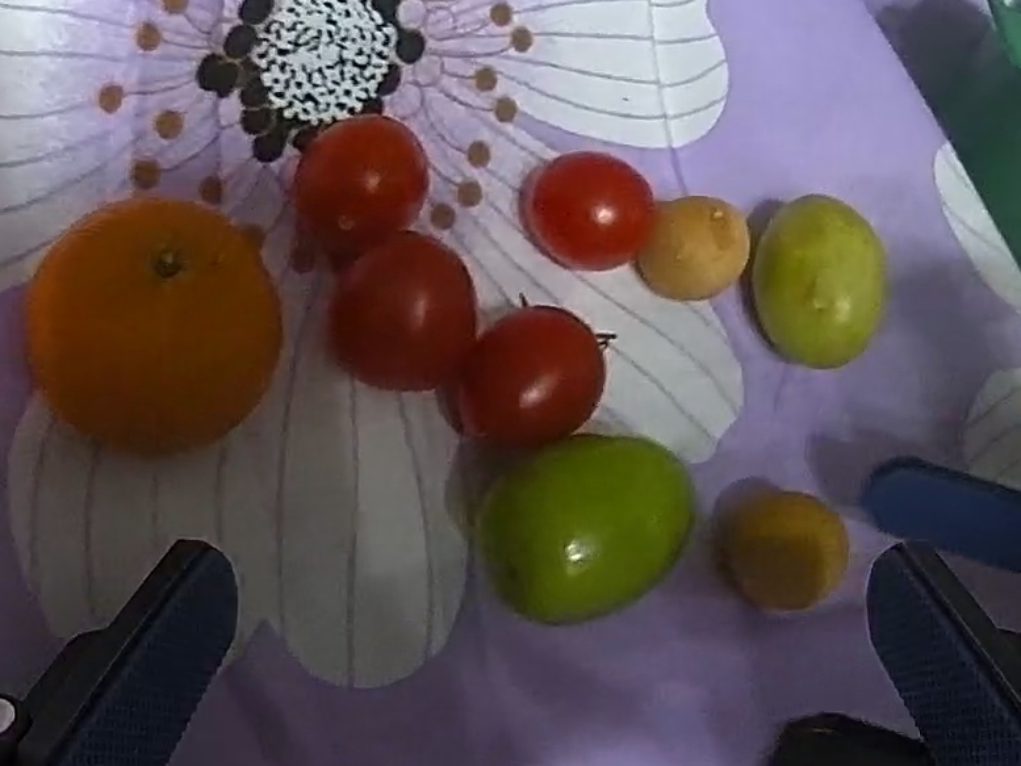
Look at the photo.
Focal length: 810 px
To swap the small orange fruit at 155,315 and the small red tomato at 586,204, which way should someone at the camera slide the small red tomato at 586,204, left or right?
a. right b. left
b
A box must be placed so both the small orange fruit at 155,315 and the small red tomato at 586,204 are to its right in the image. Which one should it sit just beside, the small red tomato at 586,204 or the small orange fruit at 155,315?
a. the small red tomato b. the small orange fruit
b
